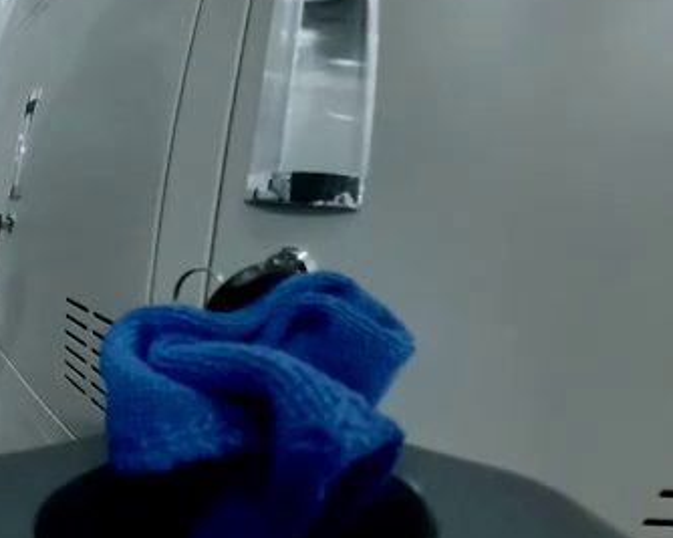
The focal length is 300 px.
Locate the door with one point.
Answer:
[569, 210]

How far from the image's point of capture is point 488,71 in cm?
8.5

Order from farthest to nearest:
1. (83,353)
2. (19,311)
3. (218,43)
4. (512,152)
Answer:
(19,311)
(83,353)
(218,43)
(512,152)

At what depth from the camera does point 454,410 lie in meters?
0.089

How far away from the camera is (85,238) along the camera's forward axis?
13.6 centimetres

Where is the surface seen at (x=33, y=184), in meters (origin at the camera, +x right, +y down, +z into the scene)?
(-0.242, -0.071, 0.163)

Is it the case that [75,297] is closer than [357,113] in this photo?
No

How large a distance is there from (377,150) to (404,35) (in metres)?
0.043

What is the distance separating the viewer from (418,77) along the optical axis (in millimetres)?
90

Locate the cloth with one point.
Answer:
[254,377]

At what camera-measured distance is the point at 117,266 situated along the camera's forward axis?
0.127 metres

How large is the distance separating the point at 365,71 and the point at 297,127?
3.0 centimetres

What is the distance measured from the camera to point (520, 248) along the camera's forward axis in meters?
0.084

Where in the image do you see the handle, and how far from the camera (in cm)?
(315,77), 9.9 cm

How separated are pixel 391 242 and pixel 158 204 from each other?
10.1 cm

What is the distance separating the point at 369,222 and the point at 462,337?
0.141 feet

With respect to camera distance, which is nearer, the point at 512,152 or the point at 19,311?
the point at 512,152

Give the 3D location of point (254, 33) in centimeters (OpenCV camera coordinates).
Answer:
(-2.8, -9.9, 10.5)

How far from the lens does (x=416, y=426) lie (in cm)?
9.2

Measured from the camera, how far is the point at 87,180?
13.7 centimetres
